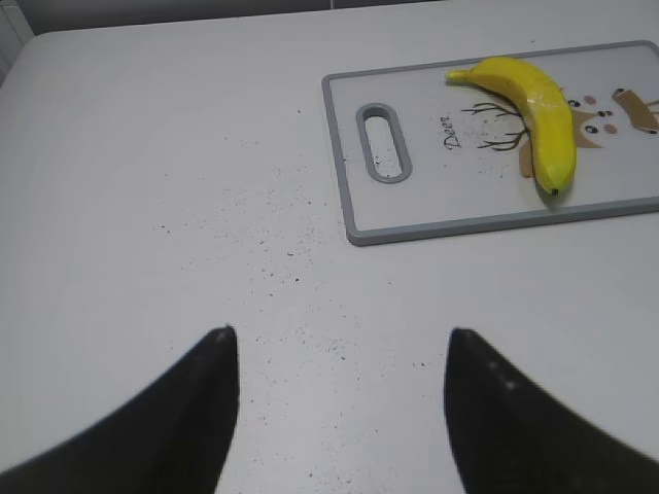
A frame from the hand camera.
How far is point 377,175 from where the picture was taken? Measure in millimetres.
450 millimetres.
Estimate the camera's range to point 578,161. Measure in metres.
0.448 metres.
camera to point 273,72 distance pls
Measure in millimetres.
559 millimetres.
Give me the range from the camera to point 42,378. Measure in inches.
13.9 inches.
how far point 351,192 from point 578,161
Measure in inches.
7.9 inches.
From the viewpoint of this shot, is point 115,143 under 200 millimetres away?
No.
